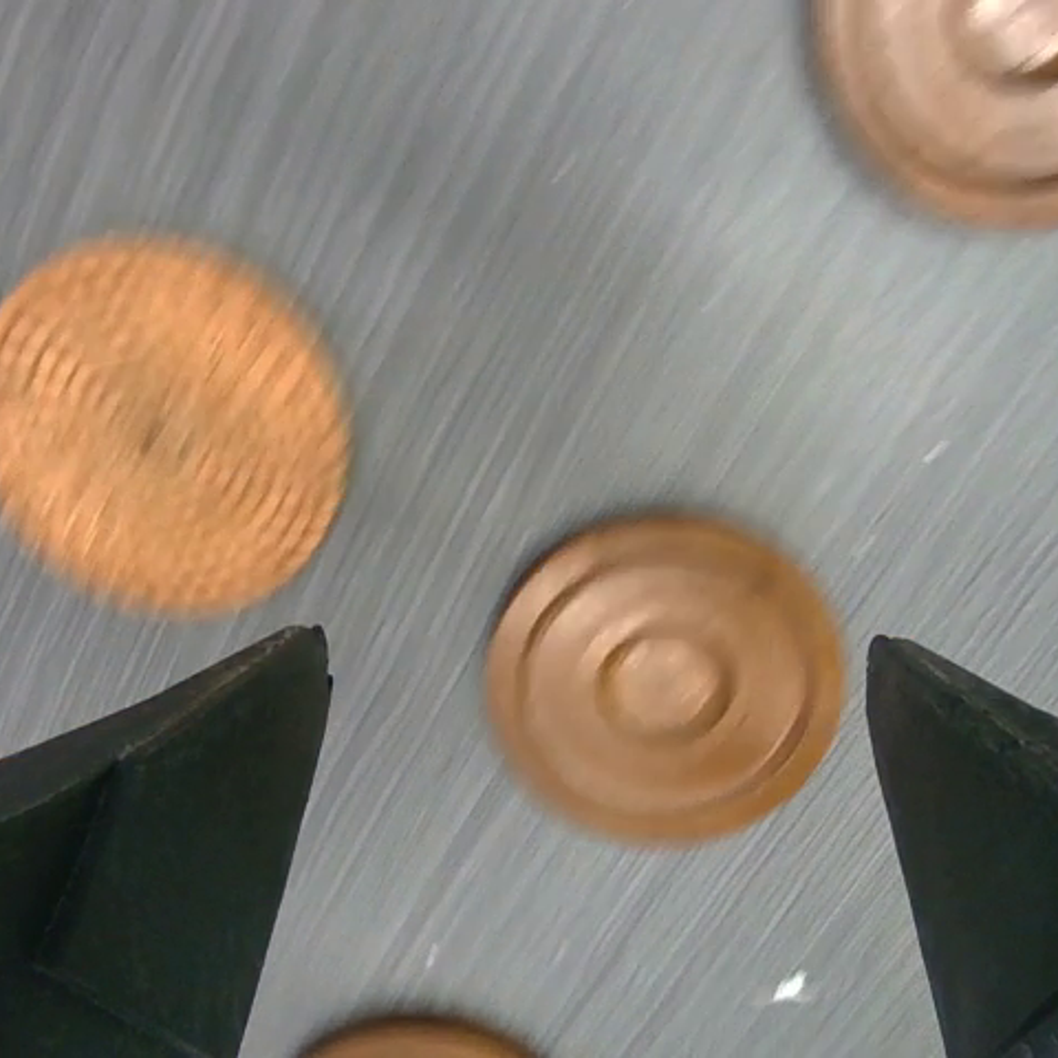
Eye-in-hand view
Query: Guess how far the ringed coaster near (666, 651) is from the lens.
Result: Approximately 28.9 centimeters.
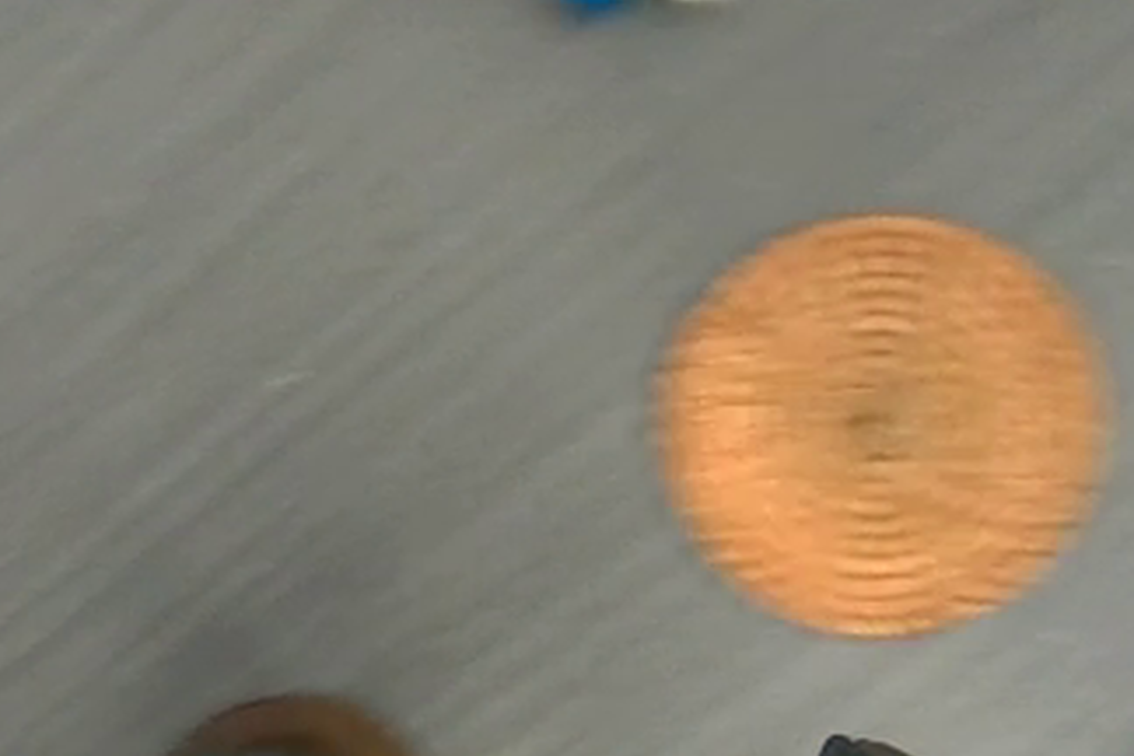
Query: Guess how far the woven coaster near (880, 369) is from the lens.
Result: Approximately 38.7 centimeters.
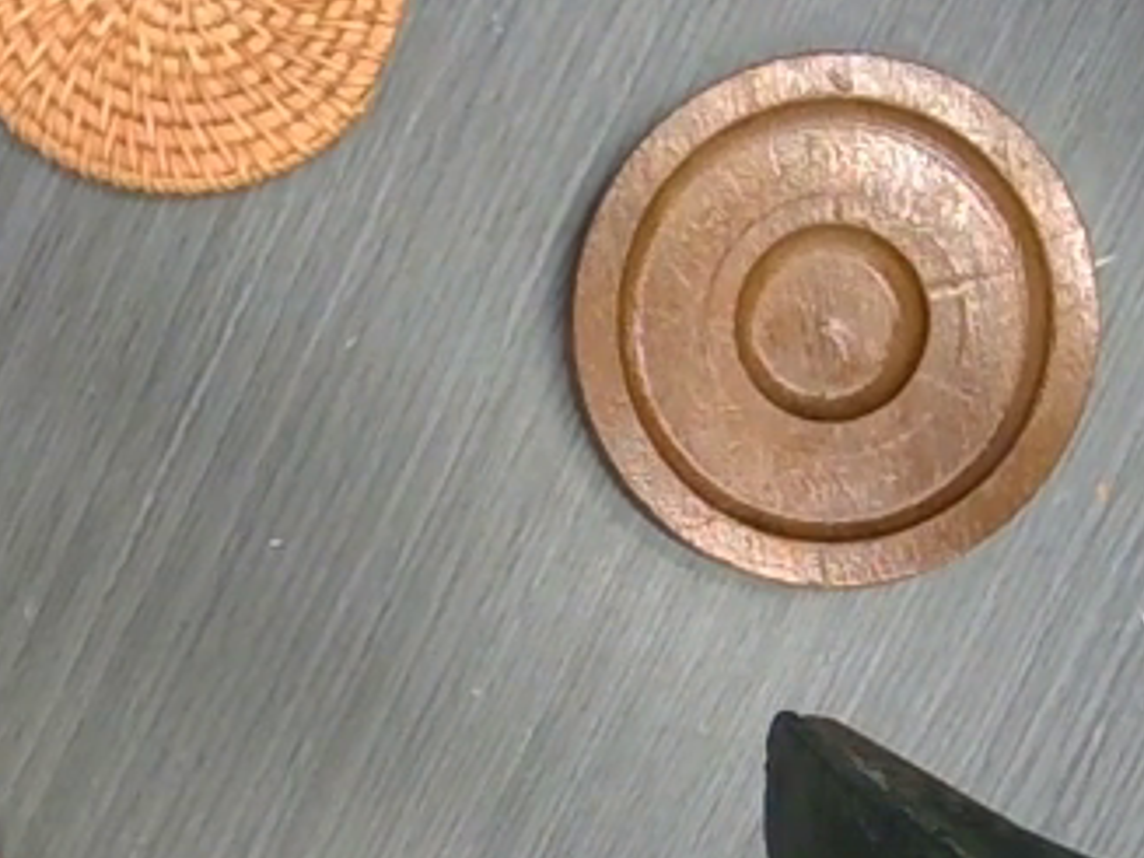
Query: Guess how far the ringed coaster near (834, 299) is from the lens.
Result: Approximately 31.5 centimeters.
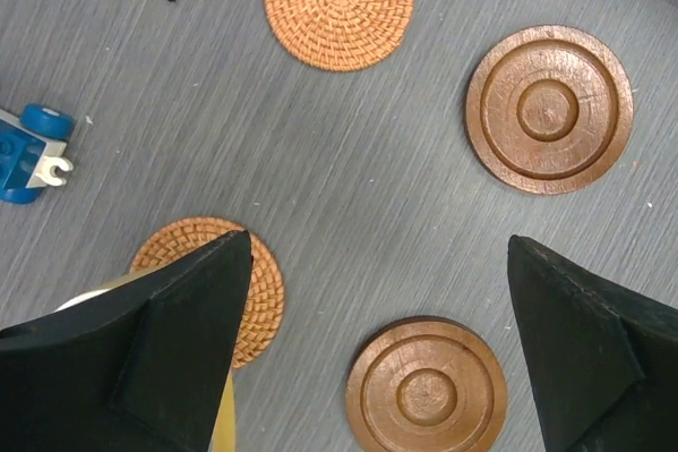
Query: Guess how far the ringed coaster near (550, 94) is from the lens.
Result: Approximately 32.0 centimeters.
